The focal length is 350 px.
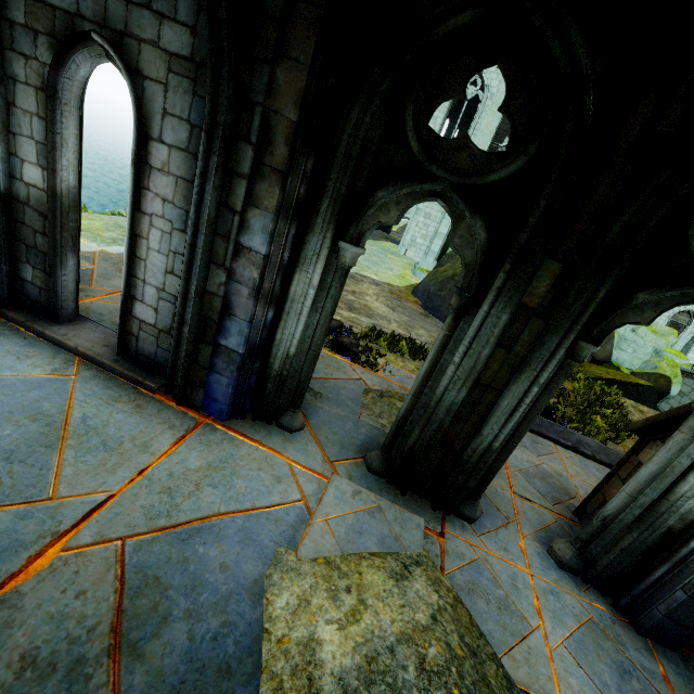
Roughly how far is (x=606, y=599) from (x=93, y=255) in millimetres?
8830

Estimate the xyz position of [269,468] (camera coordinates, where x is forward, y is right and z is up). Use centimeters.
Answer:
(345, -77, -121)

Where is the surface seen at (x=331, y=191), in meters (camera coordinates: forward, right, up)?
(2.95, -0.13, 1.32)

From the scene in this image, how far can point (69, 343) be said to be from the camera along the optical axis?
3836 mm

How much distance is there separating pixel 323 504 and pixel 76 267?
3.76 metres

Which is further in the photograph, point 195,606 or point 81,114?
point 81,114

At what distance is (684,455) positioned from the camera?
304 cm

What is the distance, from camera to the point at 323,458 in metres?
3.84

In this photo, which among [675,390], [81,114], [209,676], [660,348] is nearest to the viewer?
[209,676]

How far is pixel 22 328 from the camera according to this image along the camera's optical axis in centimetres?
394

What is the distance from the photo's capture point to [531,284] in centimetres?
283

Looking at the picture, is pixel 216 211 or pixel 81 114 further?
pixel 81 114

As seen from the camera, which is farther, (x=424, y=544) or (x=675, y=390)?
(x=675, y=390)

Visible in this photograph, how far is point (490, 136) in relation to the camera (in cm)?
1888

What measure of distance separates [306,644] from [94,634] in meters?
1.23

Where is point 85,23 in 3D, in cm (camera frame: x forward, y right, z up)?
(285, -215, 266)

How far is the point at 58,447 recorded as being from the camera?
114 inches

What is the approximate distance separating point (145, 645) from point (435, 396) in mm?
2721

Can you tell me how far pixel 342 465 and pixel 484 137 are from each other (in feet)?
69.2

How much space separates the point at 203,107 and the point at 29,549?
341 cm

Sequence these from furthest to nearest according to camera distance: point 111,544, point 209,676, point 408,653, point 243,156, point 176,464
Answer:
point 176,464 → point 243,156 → point 111,544 → point 408,653 → point 209,676

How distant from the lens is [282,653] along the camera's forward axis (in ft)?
7.11

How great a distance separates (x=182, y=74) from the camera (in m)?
2.77
